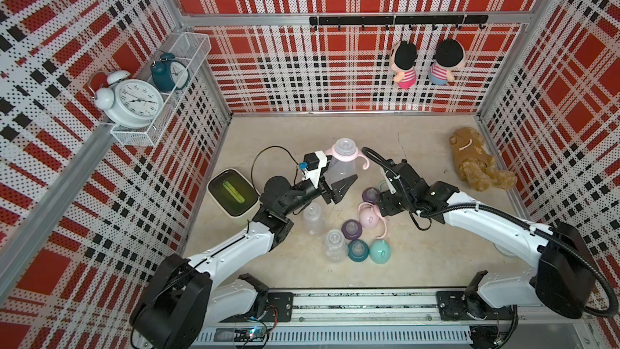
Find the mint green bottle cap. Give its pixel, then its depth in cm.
(380, 251), 80.7 cm
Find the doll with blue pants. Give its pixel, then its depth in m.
(450, 54), 0.937 m
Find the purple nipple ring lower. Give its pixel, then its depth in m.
(352, 229), 0.875 m
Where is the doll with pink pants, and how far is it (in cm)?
(403, 59), 96.5 cm
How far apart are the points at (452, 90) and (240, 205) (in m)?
0.98
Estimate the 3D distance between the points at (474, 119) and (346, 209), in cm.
72.6
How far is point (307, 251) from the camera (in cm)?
85.6
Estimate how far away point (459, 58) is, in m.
0.93
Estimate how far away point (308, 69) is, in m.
1.11
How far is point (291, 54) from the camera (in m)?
1.05
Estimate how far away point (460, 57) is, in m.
0.93
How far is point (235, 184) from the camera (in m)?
0.94
